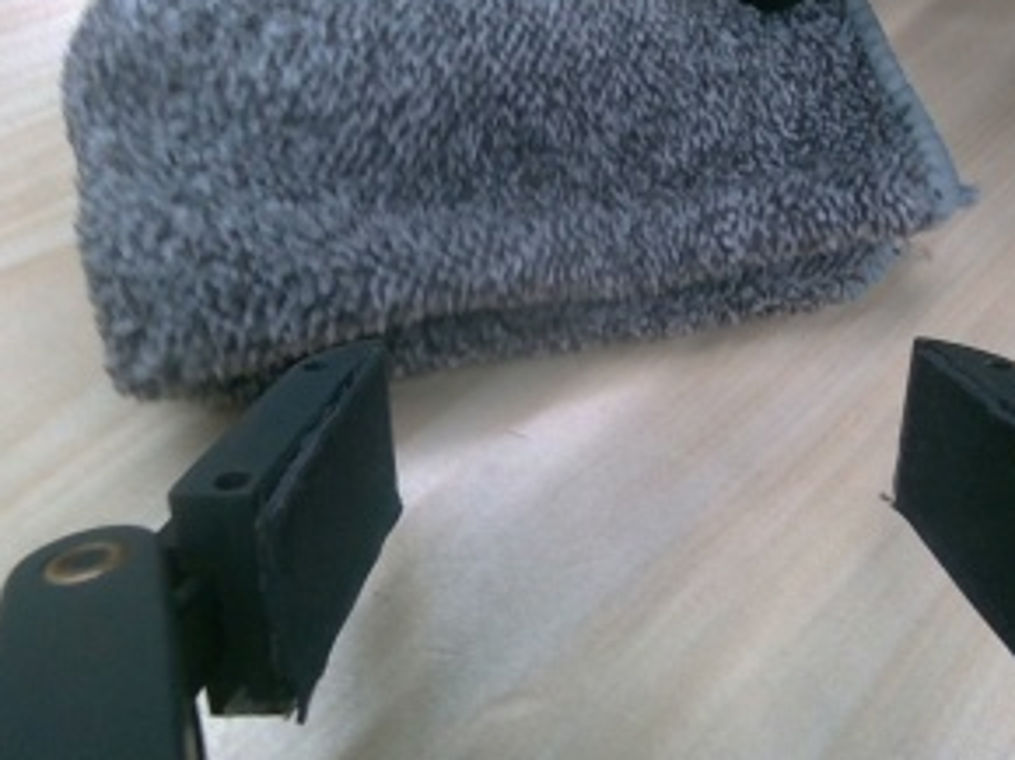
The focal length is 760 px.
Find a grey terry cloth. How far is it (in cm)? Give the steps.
Position in the image: (467, 162)
Opposite edges: (78, 174), (898, 71)
Size in the image = √((898 - 78)² + (174 - 71)²) = 826 px
True size ≈ 13.9 cm
Depth = focal length × true size / size in the image = 760 × 13.9 / 826 = 12.8 cm
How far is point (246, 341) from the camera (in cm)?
10.1
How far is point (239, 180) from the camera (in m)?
0.113
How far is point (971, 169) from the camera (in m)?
0.188
